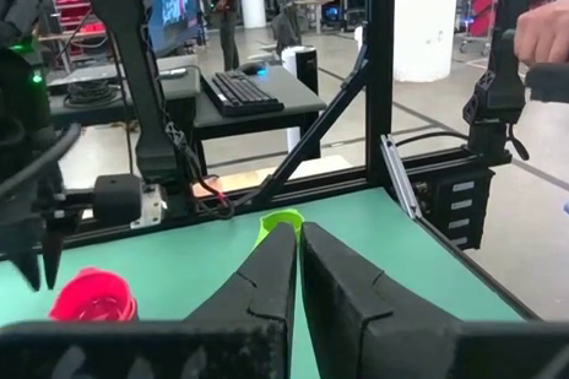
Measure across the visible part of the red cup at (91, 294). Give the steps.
Physical size ≈ 7.6 cm
Endpoints: (59, 294), (130, 294)
Size in the image = 130 - 59 = 71 px
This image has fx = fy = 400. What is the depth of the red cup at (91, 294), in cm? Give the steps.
Depth = focal length × physical size / size in the image = 400 × 7.6 / 71 = 42.8 cm
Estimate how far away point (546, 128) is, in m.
3.09
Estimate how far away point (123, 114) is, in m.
0.98
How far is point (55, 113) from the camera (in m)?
0.96
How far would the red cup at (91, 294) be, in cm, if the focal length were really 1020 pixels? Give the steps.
Depth = focal length × physical size / size in the image = 1020 × 7.6 / 71 = 109.2 cm
